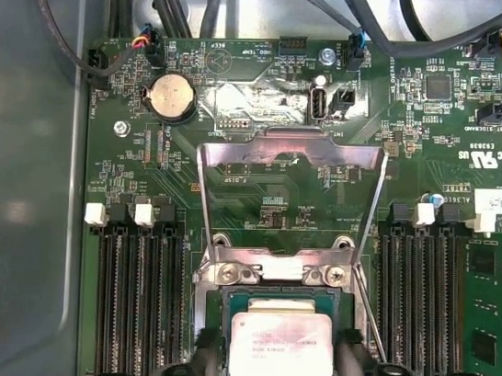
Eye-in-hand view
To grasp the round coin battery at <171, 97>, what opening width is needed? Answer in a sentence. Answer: From the image, the width of the round coin battery at <171, 97> is estimated at 2.3 centimeters.
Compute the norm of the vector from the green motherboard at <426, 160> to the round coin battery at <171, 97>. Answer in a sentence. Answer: The round coin battery at <171, 97> lies at a distance from the green motherboard at <426, 160> of about 11.9 centimeters.
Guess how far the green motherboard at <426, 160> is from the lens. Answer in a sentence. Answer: From the viewpoint of this photo, the green motherboard at <426, 160> is 16.6 centimeters away.
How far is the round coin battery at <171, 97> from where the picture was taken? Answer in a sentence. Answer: The distance between the lens and the round coin battery at <171, 97> is 16.3 centimeters.
